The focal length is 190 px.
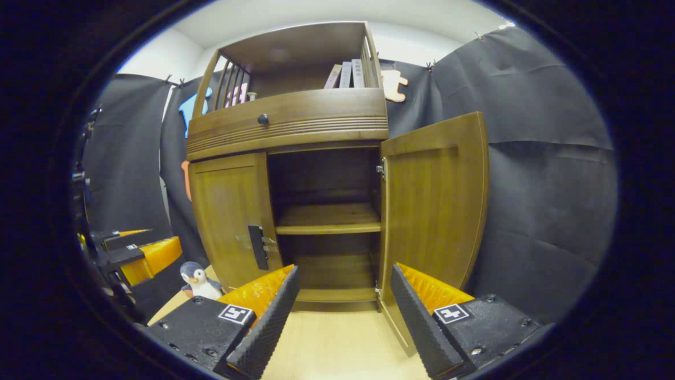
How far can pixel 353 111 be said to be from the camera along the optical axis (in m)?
0.123

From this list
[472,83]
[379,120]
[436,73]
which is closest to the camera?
[379,120]

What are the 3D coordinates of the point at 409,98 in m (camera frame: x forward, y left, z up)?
(0.337, -0.157, 0.231)

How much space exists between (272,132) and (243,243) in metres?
0.110

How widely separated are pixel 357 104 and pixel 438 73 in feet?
1.322

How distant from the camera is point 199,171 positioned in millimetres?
131

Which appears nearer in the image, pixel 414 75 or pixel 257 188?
pixel 257 188

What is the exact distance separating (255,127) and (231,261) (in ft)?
0.467

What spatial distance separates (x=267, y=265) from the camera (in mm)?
139

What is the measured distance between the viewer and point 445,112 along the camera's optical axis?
0.340 metres

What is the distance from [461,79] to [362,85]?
0.247m

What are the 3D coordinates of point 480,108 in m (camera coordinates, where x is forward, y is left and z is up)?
(0.223, -0.257, 0.174)

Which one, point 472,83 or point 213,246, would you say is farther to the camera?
point 472,83

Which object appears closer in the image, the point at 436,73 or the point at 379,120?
the point at 379,120

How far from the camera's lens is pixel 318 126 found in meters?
0.123

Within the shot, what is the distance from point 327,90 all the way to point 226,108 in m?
0.088

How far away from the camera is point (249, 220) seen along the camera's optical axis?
0.138 m

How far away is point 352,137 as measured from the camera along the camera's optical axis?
12.3cm

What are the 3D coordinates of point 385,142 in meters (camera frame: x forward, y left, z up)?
(0.115, -0.031, 0.036)

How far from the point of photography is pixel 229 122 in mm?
123

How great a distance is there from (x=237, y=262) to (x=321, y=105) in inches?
6.84

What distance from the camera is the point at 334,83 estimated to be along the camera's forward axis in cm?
20.4

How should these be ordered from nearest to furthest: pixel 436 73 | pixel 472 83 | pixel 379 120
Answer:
pixel 379 120, pixel 472 83, pixel 436 73
